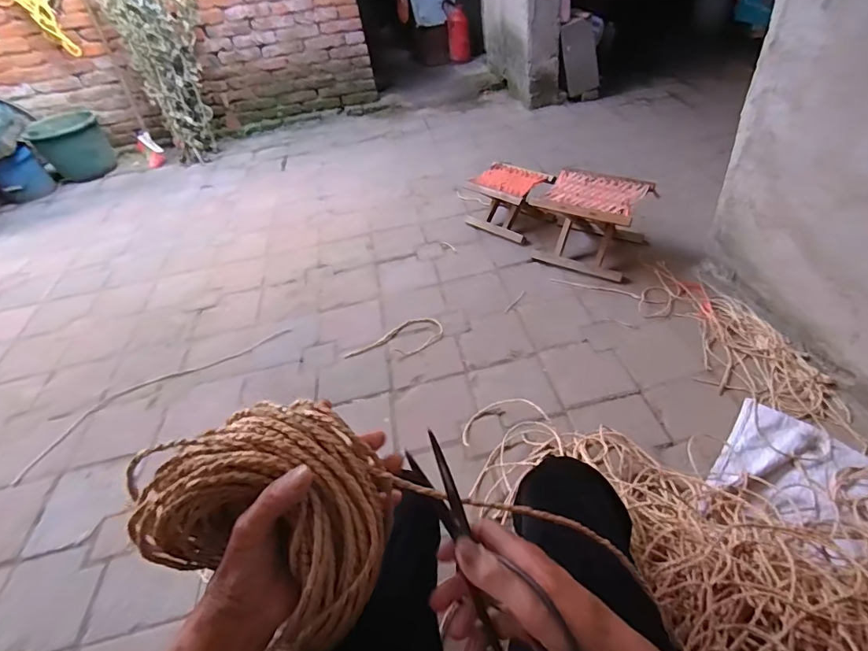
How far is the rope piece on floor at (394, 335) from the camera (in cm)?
131.8
